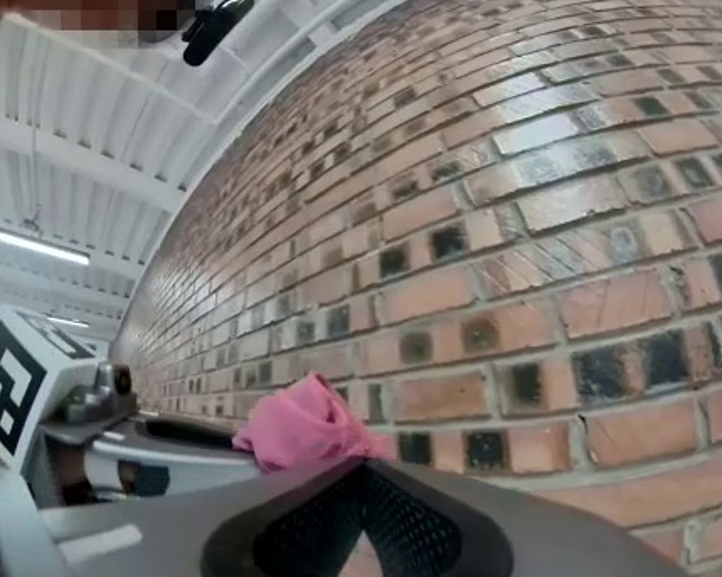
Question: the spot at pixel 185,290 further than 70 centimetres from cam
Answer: yes

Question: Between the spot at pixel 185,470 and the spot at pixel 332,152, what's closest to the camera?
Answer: the spot at pixel 185,470

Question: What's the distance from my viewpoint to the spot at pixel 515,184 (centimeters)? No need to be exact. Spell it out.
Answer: twenty-eight centimetres

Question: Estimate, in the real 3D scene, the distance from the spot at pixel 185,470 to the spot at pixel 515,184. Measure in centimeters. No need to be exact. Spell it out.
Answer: forty centimetres

